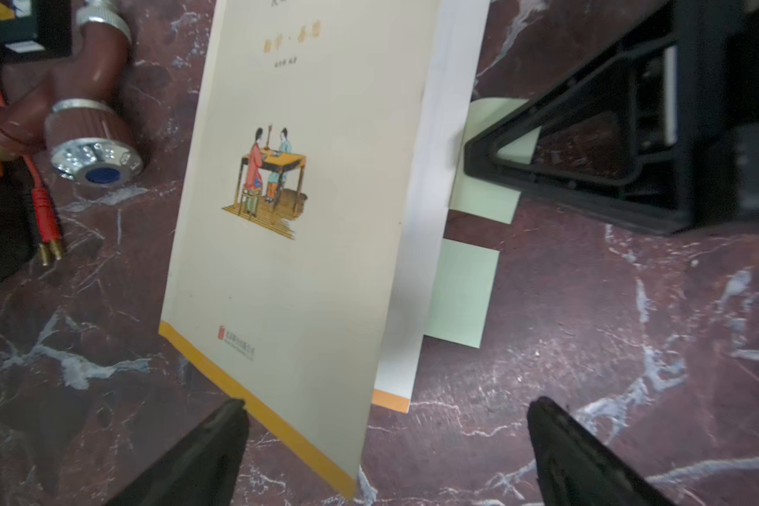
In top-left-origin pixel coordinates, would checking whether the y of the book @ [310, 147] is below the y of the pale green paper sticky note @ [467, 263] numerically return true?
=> Yes
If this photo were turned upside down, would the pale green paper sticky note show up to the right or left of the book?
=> Left
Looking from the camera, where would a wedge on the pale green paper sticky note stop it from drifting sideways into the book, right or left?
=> Left
